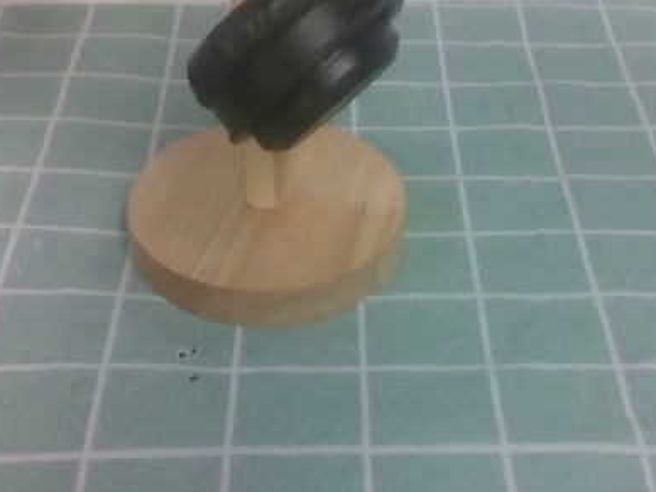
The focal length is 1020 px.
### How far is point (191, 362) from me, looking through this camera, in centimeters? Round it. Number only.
39

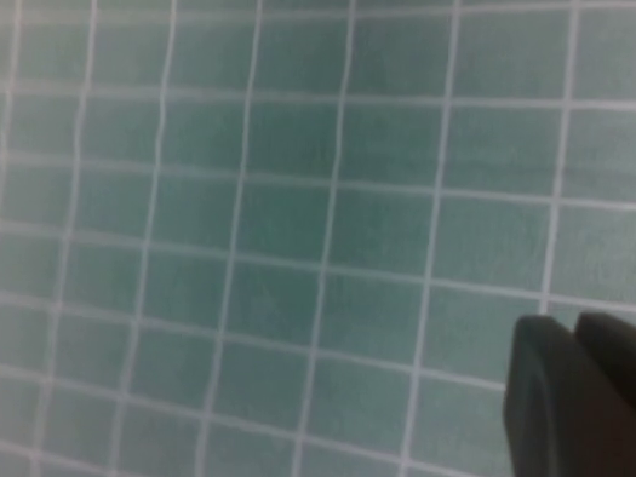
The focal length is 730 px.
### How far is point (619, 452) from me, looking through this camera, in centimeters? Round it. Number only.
8

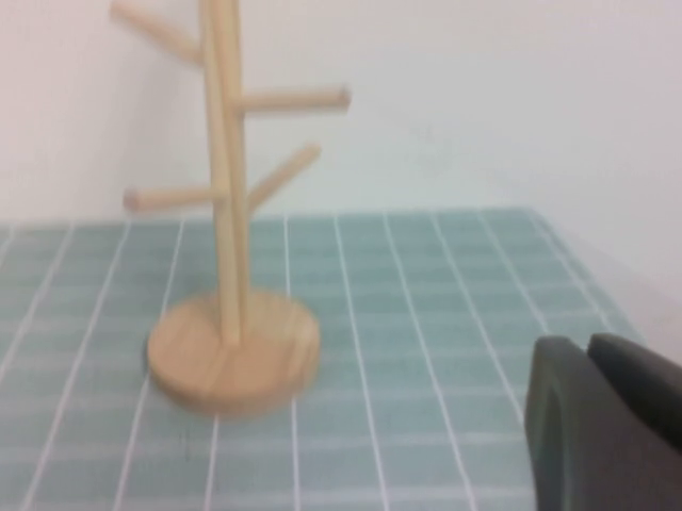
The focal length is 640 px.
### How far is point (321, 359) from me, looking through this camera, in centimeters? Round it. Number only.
47

